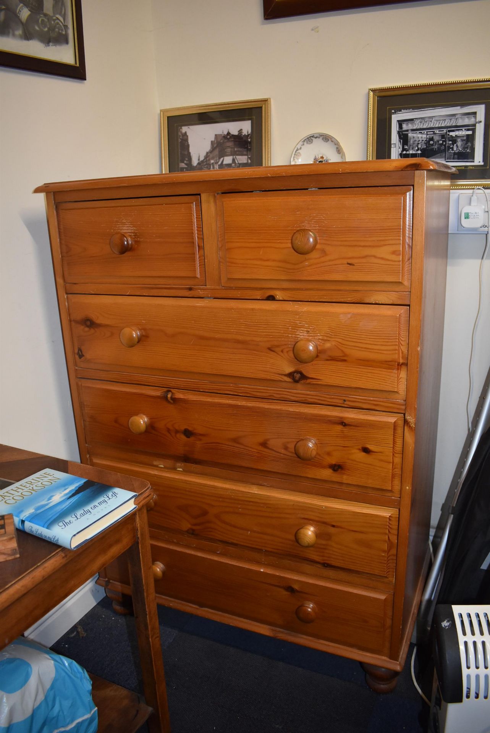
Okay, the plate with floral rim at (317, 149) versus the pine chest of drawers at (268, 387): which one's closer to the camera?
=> pine chest of drawers
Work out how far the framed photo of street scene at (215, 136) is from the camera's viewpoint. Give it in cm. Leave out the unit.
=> 189.6
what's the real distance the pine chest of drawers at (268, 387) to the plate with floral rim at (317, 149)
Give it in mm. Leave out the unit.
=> 746
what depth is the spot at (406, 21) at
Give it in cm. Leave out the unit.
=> 164.3
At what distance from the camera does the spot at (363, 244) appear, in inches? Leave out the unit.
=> 49.3
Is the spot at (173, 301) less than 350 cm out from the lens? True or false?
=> true
